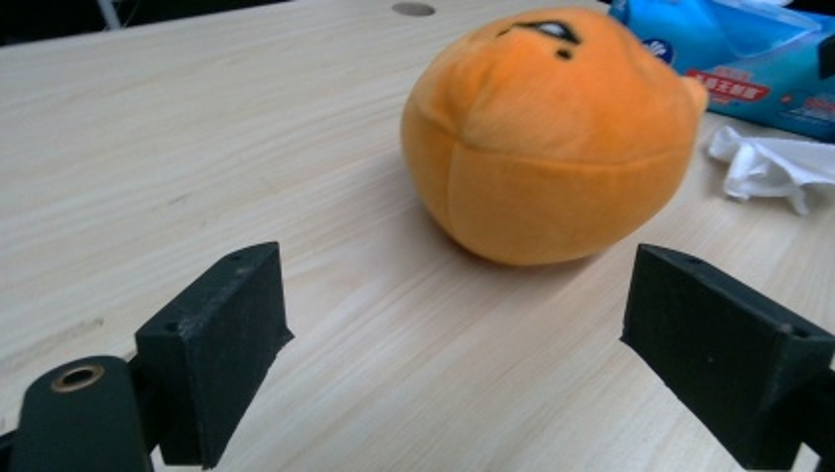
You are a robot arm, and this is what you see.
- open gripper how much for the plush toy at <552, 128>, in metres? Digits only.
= 0.109
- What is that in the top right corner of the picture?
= A blue plastic package
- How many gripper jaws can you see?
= There are two gripper jaws in view.
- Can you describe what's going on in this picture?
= A robot gripper with two dark jaws is open over a pale wood-grain tabletop. A rounded orange plush toy sits ahead of it, with a blue package and a crumpled white tissue off to the right.
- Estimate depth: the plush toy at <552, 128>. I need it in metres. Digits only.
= 0.145
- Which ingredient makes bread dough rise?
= Yeast
